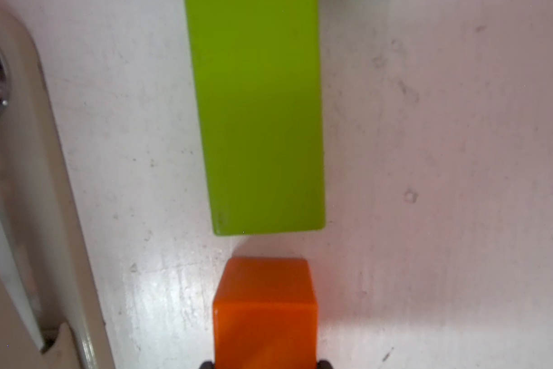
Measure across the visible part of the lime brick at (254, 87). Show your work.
Physical size ≈ 2.9 cm
Edge pixels: (196, 94), (320, 80)
Apparent size = √((320 - 196)² + (94 - 80)²) = 125 px
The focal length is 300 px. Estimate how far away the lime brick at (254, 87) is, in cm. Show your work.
Distance = focal length × physical size / apparent size = 300 × 2.9 / 125 = 7.0 cm
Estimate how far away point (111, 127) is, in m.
0.102
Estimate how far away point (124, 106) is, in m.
0.100
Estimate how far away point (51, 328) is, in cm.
11.0
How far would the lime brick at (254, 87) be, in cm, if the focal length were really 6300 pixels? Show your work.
Distance = focal length × physical size / apparent size = 6300 × 2.9 / 125 = 146.2 cm
